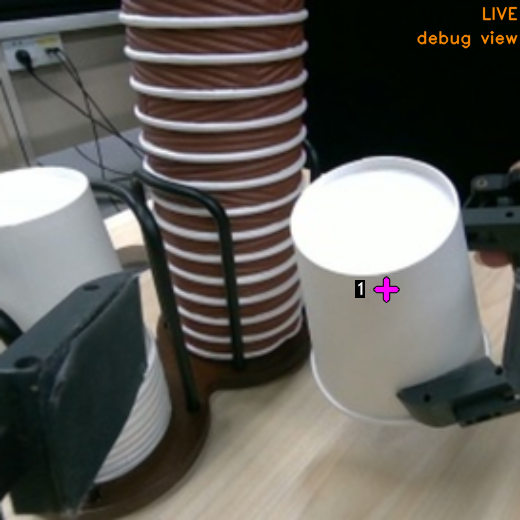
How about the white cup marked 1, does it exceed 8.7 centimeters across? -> no
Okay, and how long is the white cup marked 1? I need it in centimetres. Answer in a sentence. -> From one end to the other, the white cup marked 1 is roughly 8.5 centimeters.
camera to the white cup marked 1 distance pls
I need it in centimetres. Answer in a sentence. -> The distance from the camera to the white cup marked 1 is 14.7 centimeters.
